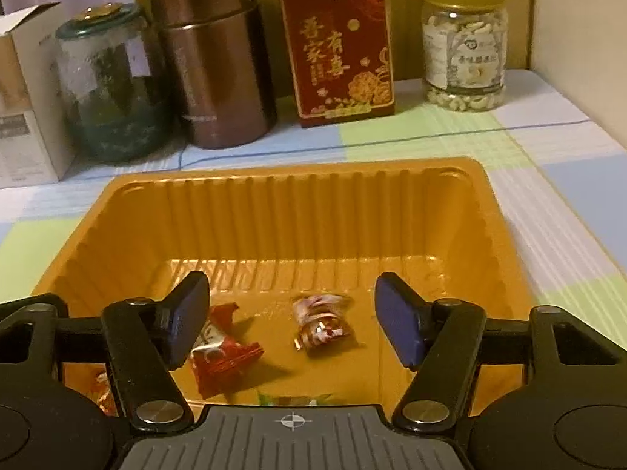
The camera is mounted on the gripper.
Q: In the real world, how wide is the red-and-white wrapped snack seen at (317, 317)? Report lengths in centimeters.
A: Around 2.9 centimetres across.
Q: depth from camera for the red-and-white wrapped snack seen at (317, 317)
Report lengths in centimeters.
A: Its depth is about 25.4 centimetres.
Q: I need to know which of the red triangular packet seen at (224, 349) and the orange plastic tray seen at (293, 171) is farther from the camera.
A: The farther one is the orange plastic tray.
